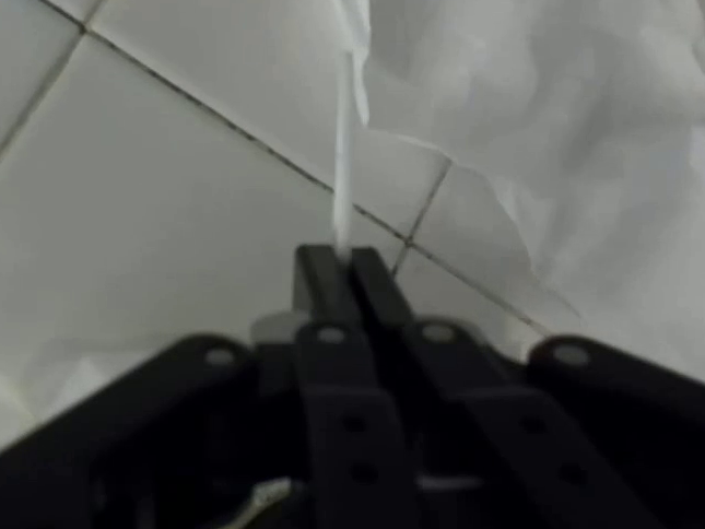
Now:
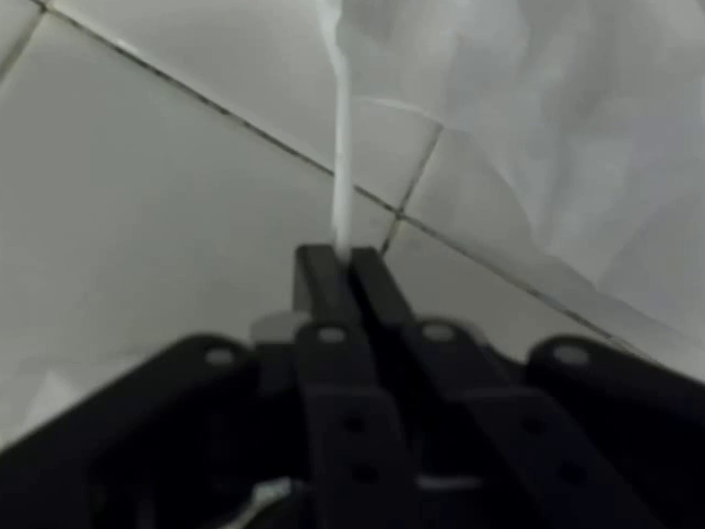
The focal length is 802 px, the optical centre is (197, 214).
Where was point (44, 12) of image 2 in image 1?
[83, 34]
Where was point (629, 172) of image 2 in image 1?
[621, 212]
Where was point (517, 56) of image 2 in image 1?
[526, 98]
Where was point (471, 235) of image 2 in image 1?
[473, 264]
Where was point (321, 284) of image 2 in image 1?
on the gripper
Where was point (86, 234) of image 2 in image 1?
[117, 252]
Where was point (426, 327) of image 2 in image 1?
on the gripper
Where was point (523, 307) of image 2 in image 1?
[516, 334]
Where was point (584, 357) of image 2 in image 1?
on the gripper
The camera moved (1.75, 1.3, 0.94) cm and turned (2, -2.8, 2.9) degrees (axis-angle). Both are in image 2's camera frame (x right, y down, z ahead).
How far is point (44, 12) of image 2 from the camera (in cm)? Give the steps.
Same point in image 1: (83, 34)
Lens distortion: small
With the camera's turn undone = (83, 34) rotated by (-2, 2.8, -2.9) degrees = (115, 69)
Disparity in x = 115 − 44 = 71 px
Pixels from centre = 115 − 197 = -82 px
Depth = (focal length × move right − pixels from centre × move ahead) ÷ disparity = (802 × 1.75 − (-82) × 0.94) ÷ 71 = (1403.5 − (-77.08)) ÷ 71 = 1480.58 ÷ 71 = 20.9 cm
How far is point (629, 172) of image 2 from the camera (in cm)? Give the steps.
Same point in image 1: (621, 212)
Lens distortion: small
With the camera's turn undone = (621, 212) rotated by (-2, 2.8, -2.9) degrees = (673, 217)
Disparity in y = 217 − 172 = 45 px
Pixels from centre = 217 − 214 = 3 px
Depth = (focal length × move down − pixels from centre × move ahead) ÷ disparity = (802 × 1.3 − 3 × 0.94) ÷ 45 = (1042.6 − 2.82) ÷ 45 = 1039.78 ÷ 45 = 23.1 cm
